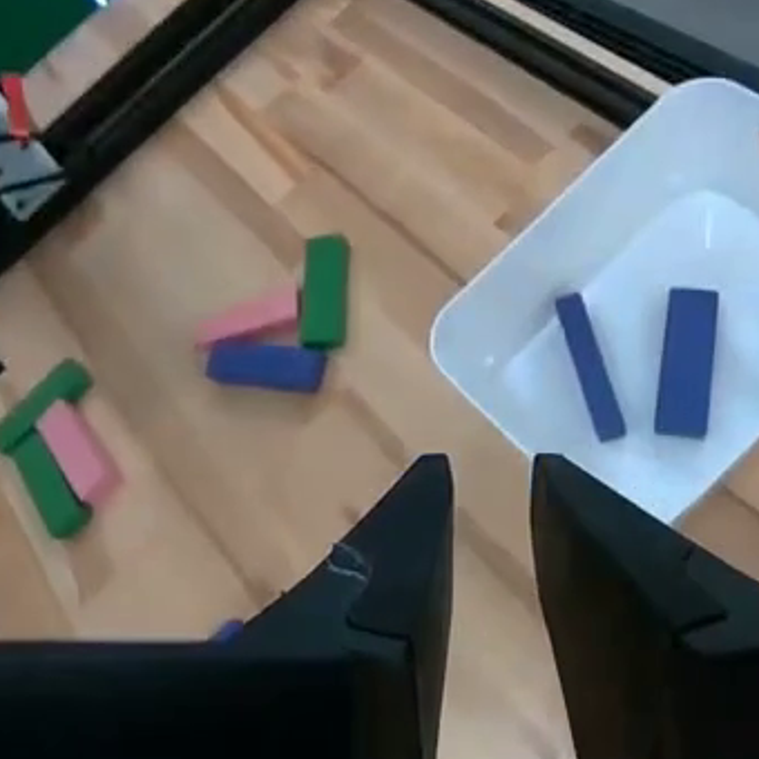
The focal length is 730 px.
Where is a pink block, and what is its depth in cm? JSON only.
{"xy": [85, 460], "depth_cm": 45.6}
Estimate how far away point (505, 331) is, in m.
0.39
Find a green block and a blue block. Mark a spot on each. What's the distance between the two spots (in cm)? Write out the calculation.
Green block: at (329, 248), depth ≈ 46.1 cm
Blue block: at (597, 385), depth ≈ 36.2 cm
Gap across the image ≈ 17.0 cm
Depth gap = 46.1 − 36.2 = 9.9 cm
Distance = √(gap across the image² + depth gap²) = √(17.0² + 9.9²) = 19.7 cm
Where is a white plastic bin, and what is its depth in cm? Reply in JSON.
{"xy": [690, 213], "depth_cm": 40.4}
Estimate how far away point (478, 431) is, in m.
0.40
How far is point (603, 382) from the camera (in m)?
0.36
